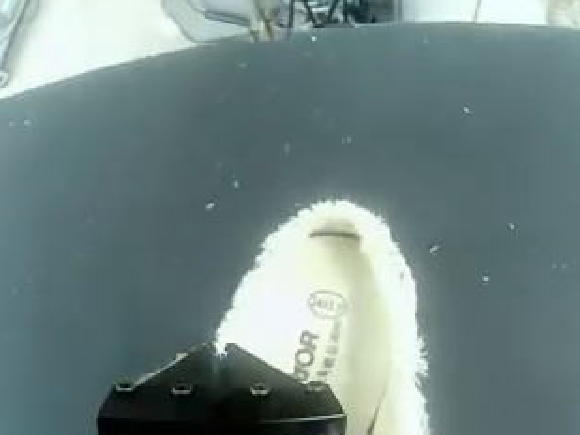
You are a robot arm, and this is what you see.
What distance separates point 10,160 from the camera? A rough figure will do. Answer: Roughly 254 millimetres
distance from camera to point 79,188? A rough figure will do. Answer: Roughly 235 millimetres
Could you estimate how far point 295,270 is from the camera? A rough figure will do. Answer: Roughly 146 millimetres
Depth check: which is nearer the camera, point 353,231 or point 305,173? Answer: Point 353,231
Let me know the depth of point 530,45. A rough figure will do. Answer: Roughly 203 millimetres
